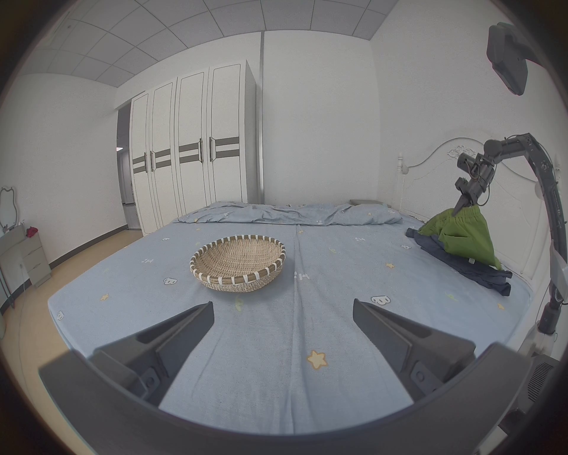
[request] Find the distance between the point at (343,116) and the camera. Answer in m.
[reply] 1.585 m
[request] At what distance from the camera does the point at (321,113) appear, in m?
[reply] 1.592 m
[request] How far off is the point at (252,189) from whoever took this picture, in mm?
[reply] 1635 mm
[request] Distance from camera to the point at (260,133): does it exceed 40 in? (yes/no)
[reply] Yes
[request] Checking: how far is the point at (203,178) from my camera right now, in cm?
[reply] 138.8 cm
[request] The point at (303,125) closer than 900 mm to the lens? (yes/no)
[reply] No
